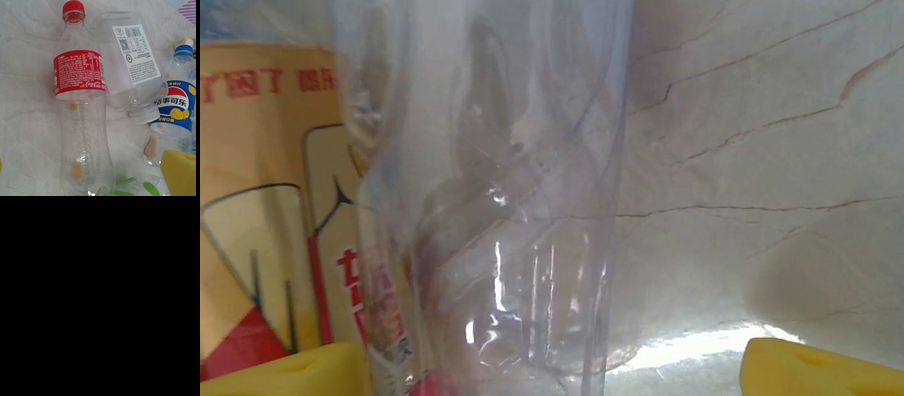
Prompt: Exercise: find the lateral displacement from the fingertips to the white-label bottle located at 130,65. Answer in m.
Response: 0.069 metres to the right

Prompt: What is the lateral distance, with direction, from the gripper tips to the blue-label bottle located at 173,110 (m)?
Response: 0.139 metres to the right

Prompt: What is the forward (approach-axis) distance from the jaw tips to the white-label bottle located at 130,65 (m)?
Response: 0.145 metres

